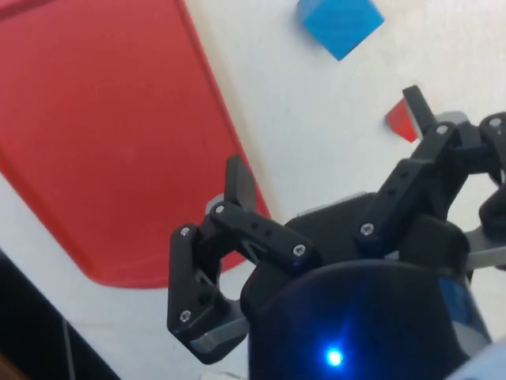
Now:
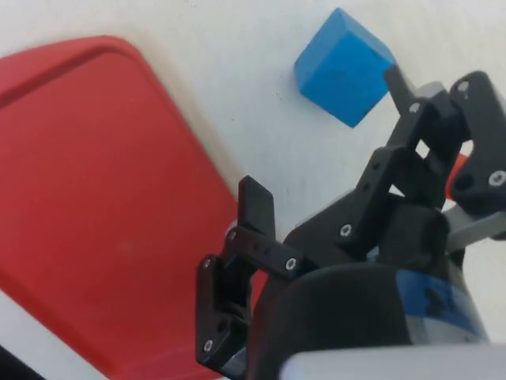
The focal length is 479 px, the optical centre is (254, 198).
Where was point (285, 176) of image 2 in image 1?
[275, 104]
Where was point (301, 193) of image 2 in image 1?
[285, 122]
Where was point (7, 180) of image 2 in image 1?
[32, 74]
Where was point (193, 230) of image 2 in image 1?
[188, 144]
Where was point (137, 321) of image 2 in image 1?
[124, 226]
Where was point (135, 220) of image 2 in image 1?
[139, 128]
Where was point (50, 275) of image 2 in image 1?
[53, 172]
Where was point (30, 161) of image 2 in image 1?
[56, 60]
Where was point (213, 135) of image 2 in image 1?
[220, 58]
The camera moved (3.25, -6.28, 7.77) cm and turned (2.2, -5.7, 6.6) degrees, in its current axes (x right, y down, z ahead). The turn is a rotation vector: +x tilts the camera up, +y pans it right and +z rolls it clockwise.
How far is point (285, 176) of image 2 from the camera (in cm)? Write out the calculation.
In image 1: (275, 104)
Lens distortion: small
Corrected for the turn = (275, 104) rotated by (-2.2, 5.7, -6.6) degrees = (313, 118)
Parallax in y = 118 − 176 = -58 px
Pixels from centre = 118 − 198 = -80 px
Depth = (focal length × move down − pixels from centre × move ahead) / parallax = (479 × (-6.28) − (-80) × 7.77) / (-58) = (-3008.12 − (-621.6)) / (-58) = -2386.52 / (-58) = 41.1 cm
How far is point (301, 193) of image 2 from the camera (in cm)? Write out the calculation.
In image 1: (285, 122)
Lens distortion: small
Corrected for the turn = (285, 122) rotated by (-2.2, 5.7, -6.6) degrees = (325, 134)
Parallax in y = 134 − 193 = -59 px
Pixels from centre = 134 − 198 = -64 px
Depth = (focal length × move down − pixels from centre × move ahead) / parallax = (479 × (-6.28) − (-64) × 7.77) / (-59) = (-3008.12 − (-497.28)) / (-59) = -2510.84 / (-59) = 42.6 cm
